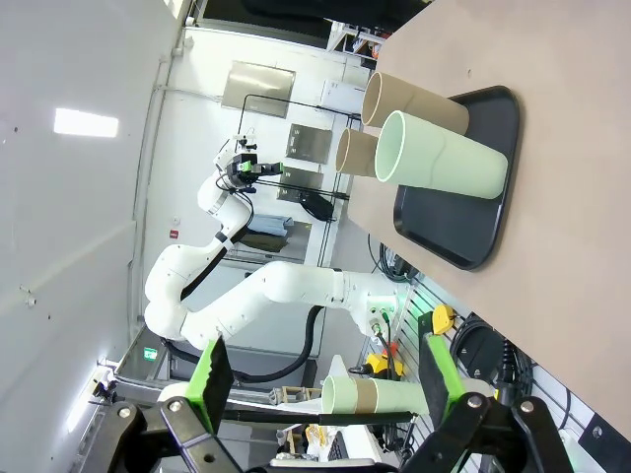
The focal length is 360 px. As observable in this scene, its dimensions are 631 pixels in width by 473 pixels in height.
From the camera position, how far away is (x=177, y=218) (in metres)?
4.151

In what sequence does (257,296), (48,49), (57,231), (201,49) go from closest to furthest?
(257,296)
(48,49)
(57,231)
(201,49)

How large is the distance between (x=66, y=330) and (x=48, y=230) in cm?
90.2

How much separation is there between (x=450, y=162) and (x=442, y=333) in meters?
0.488

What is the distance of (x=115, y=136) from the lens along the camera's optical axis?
2.902 m

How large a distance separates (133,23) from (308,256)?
334.9 centimetres

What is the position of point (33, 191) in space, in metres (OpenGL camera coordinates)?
(-1.837, 0.377, -1.767)

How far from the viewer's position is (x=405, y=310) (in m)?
0.939

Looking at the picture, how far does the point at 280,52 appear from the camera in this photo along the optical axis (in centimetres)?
395.4

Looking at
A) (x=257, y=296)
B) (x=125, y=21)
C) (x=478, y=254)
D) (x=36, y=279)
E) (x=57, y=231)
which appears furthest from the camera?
(x=125, y=21)

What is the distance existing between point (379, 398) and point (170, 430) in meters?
0.655

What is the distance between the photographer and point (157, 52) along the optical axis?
10.906 ft

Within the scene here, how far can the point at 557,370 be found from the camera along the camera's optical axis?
0.290m

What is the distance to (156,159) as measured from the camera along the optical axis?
398.2 centimetres

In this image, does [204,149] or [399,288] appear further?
[204,149]

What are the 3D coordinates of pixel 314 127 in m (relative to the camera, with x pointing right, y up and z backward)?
(-0.048, 1.493, -4.193)

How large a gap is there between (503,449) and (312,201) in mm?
4192

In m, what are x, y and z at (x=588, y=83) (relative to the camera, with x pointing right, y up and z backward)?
(0.289, 0.179, -0.274)

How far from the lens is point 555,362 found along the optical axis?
296 millimetres

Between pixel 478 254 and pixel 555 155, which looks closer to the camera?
pixel 555 155

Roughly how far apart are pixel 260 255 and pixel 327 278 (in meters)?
3.481

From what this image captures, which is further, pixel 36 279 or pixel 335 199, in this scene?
pixel 335 199

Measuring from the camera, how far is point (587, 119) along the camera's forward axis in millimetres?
280
